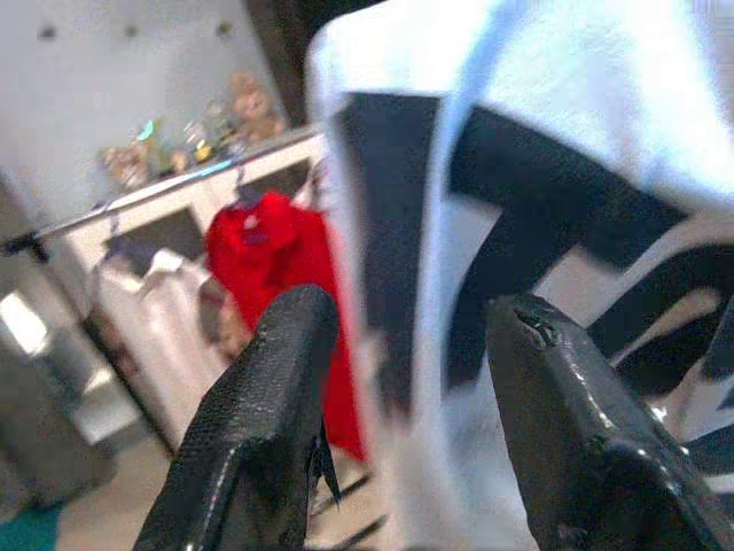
> Of the spot at pixel [376, 80] and the spot at pixel [161, 279], is the latter farther from the camera? Answer in JSON.
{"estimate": true}
> how far away is the spot at pixel [391, 96] from the camera in this shot
Use inches. Answer in JSON.
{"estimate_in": 5.2}
> Find the depth of the spot at pixel [565, 409]. Use inches. Answer in JSON.
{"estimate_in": 2.5}
> Give the 3D distance separating the spot at pixel [376, 80] and the spot at pixel [458, 168]. Use inches. Answer in JSON.
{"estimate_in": 1.4}
> Not the pixel distance, the real one: how far is the spot at pixel [447, 129] from the spot at pixel [512, 402] (inches)? Answer in JSON.
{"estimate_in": 3.1}
